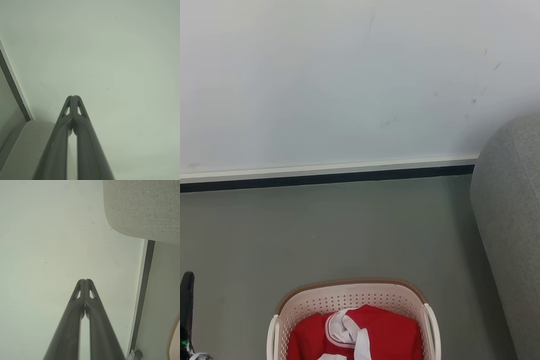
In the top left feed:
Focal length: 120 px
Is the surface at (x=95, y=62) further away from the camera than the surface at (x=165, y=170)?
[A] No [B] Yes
A
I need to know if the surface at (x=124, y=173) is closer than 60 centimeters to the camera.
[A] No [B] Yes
A
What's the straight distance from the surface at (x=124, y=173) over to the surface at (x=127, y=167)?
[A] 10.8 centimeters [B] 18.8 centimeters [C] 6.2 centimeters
A
